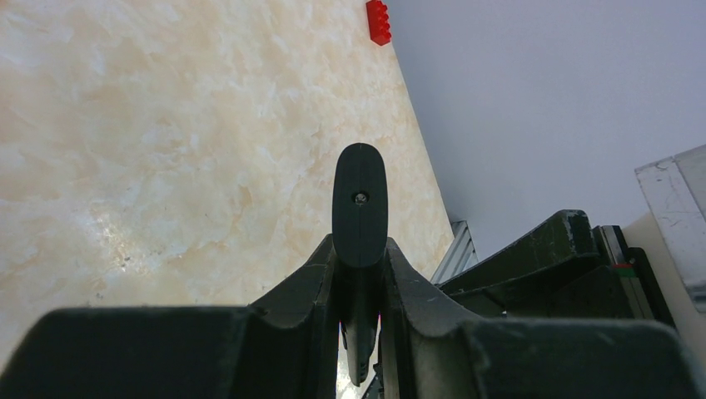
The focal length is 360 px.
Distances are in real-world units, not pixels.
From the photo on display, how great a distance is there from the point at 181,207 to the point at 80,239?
0.07 metres

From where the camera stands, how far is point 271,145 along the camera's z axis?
37.1 cm

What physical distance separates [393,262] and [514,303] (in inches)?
3.34

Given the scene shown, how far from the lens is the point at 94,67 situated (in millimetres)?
248

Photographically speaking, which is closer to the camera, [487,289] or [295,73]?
[487,289]

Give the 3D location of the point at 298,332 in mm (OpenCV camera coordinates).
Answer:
(-10, 23, 62)

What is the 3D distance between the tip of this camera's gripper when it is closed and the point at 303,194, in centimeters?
25.9

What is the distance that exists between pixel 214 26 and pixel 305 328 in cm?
34.9

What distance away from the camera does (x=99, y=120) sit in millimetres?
245

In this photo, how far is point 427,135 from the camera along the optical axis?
74.8cm

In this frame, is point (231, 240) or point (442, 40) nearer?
point (231, 240)

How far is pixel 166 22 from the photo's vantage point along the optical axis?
0.30 m

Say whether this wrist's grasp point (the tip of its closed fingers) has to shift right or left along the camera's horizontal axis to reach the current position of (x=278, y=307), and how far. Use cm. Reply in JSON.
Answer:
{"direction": "left", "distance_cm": 1.8}

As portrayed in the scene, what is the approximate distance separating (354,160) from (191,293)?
0.24 metres

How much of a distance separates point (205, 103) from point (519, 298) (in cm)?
28.8

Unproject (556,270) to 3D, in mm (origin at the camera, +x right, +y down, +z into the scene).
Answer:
(81, 29, 146)

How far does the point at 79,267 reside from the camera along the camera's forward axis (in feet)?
0.73

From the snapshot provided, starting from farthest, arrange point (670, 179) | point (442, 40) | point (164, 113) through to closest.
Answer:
point (442, 40)
point (164, 113)
point (670, 179)

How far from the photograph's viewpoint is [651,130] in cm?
56.3

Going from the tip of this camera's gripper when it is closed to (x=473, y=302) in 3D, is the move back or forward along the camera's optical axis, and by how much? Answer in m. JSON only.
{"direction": "forward", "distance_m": 0.027}

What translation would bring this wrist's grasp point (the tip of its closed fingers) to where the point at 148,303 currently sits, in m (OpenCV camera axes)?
(-0.150, 0.055, 0.104)

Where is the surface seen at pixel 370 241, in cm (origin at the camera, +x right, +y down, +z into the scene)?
(0.3, 1.1, 9.7)

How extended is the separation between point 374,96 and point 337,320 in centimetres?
48.3

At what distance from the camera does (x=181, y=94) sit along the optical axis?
0.978ft

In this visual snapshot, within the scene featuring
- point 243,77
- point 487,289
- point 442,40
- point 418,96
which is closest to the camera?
point 487,289

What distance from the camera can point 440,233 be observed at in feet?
2.24
